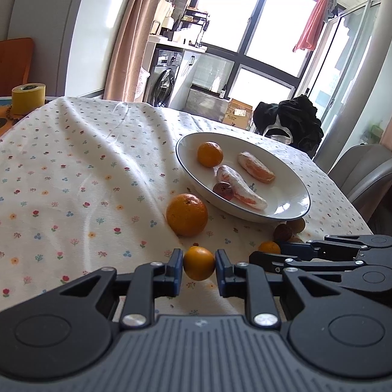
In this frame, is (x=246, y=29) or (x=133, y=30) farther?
(x=246, y=29)

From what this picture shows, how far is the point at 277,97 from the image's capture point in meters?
2.600

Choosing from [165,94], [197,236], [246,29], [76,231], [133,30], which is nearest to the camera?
[76,231]

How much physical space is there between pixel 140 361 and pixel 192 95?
10.028ft

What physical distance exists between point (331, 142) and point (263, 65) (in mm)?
1733

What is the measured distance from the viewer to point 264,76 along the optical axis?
246.8cm

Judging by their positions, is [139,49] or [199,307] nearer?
[199,307]

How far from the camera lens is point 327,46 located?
1.587 m

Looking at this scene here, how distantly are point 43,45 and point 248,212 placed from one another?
1.076 meters

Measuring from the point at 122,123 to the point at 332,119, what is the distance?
4.988 ft

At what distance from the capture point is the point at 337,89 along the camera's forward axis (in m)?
1.280

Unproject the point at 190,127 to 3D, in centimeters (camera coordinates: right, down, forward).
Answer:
(-1.2, -15.1, 48.0)

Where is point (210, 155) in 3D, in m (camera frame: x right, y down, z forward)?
(0.022, -0.060, 0.329)

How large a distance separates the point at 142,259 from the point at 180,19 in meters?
2.999

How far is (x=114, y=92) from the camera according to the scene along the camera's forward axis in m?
1.116

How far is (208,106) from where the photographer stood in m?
2.807

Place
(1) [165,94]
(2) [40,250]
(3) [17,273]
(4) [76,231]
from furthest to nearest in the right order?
(1) [165,94] > (4) [76,231] > (2) [40,250] > (3) [17,273]

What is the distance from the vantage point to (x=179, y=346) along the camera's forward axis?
4.8 cm

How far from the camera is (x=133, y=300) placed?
0.226 feet

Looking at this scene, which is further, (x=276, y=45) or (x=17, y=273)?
(x=276, y=45)

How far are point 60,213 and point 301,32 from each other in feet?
9.829

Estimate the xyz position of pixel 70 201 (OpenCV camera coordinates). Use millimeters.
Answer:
(-135, 5, 215)

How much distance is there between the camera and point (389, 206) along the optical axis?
3.457 ft
